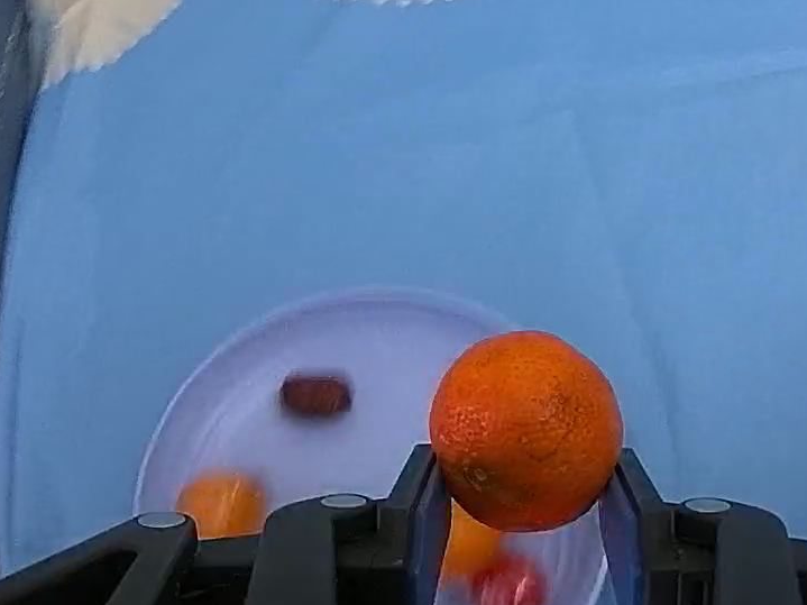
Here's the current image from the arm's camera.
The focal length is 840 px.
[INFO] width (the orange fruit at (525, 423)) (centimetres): 3
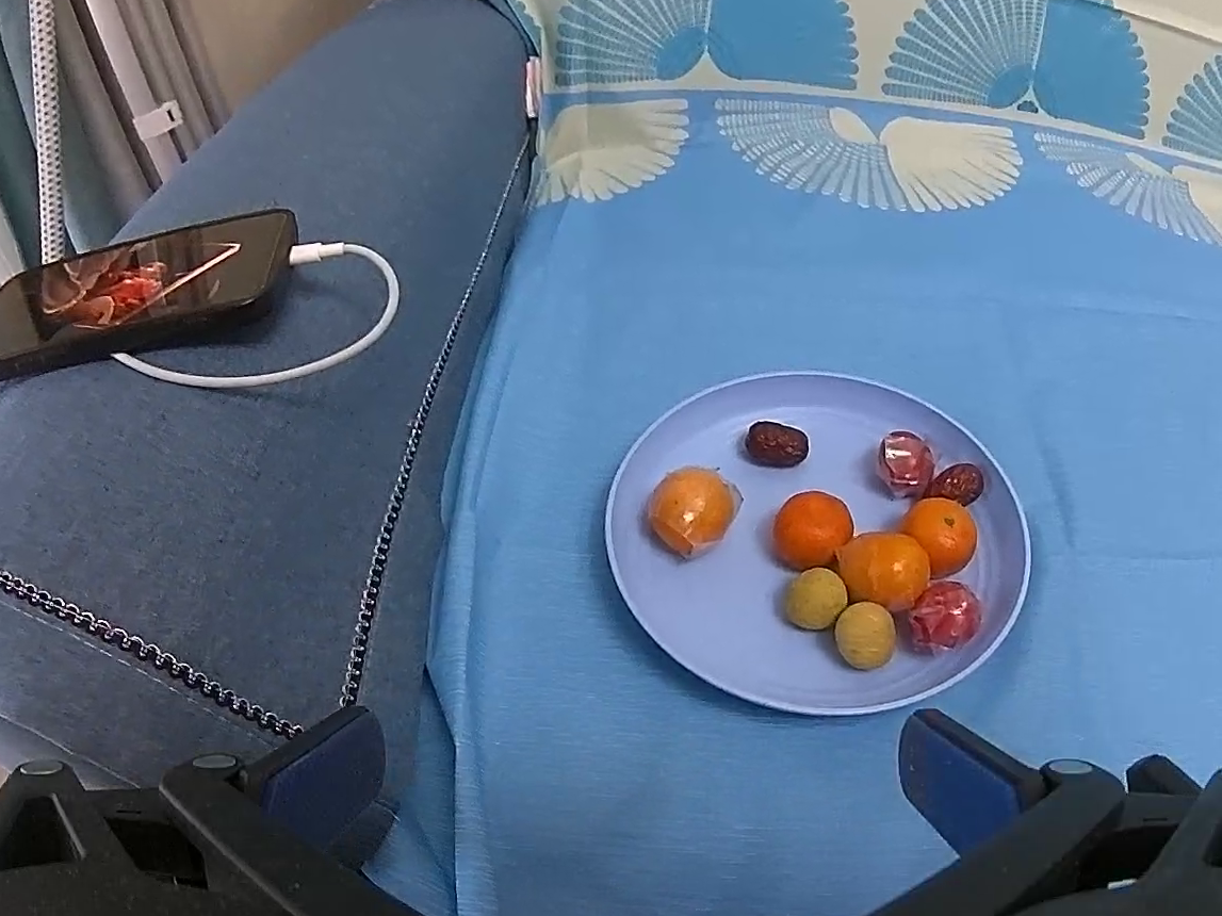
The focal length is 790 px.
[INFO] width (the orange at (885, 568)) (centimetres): 4
